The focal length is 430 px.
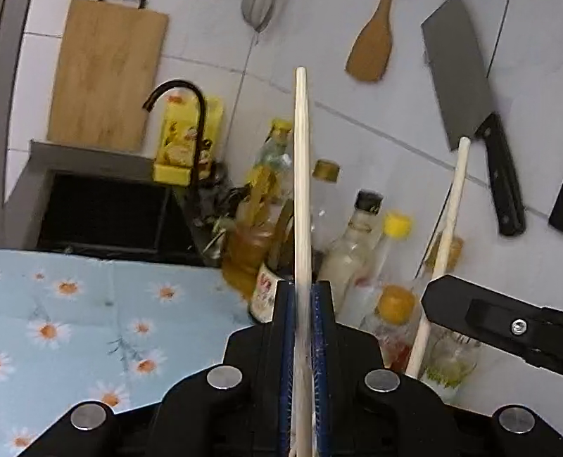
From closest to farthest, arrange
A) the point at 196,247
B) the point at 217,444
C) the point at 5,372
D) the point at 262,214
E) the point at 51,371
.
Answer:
the point at 217,444 → the point at 5,372 → the point at 51,371 → the point at 262,214 → the point at 196,247

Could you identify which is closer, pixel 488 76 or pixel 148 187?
pixel 488 76

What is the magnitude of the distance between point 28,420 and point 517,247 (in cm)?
51.8

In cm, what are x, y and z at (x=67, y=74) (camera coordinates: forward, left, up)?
(92.4, 52.9, 36.4)

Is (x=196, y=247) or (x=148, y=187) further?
(x=148, y=187)

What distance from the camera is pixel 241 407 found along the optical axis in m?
0.08

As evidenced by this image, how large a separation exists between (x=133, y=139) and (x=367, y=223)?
0.76m

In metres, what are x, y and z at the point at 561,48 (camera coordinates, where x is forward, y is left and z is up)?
(0.328, -0.269, 0.168)

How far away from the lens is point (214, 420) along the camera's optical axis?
0.08 m

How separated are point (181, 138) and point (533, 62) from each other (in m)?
0.87

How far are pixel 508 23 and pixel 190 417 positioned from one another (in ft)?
1.57

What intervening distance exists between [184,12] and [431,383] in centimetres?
99.2

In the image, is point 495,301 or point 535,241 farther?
point 535,241

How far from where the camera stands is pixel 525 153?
1.223 feet

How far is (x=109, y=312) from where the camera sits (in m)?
0.57

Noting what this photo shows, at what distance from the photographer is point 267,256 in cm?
62.2

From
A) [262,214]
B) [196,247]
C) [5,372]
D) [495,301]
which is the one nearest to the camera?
[495,301]

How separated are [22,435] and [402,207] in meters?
0.51

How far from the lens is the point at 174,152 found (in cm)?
107.0

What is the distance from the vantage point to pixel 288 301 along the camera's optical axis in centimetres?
11.3

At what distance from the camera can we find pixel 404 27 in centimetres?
54.3

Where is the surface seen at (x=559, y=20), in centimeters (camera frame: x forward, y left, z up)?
(32.5, -27.2, 19.9)

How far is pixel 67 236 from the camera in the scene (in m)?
0.75
